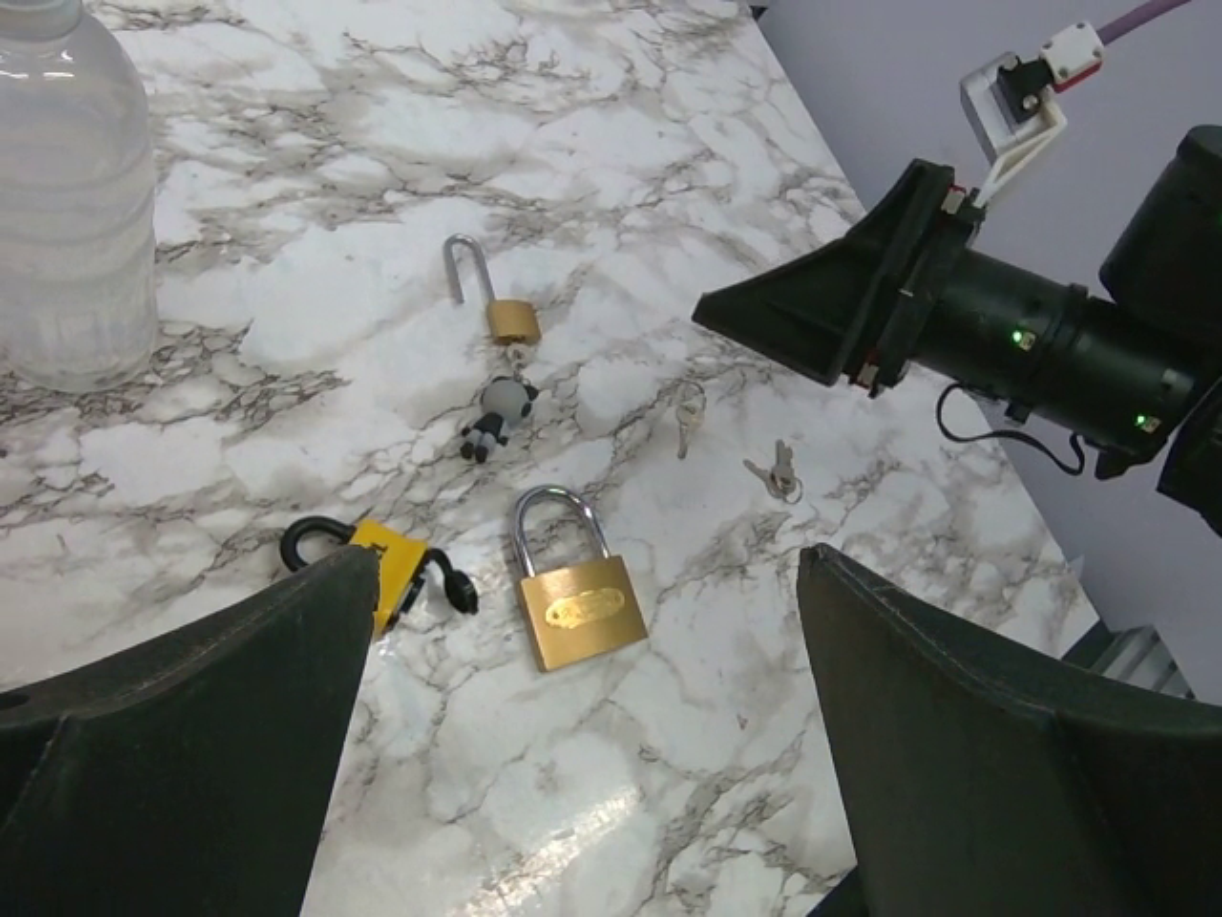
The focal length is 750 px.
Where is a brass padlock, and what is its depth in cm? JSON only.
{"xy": [583, 612], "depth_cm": 40.7}
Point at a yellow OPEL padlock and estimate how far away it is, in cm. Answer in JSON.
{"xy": [405, 558], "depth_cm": 35.8}
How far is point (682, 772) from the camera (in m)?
0.416
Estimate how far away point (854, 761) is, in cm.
11.6
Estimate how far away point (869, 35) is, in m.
0.735
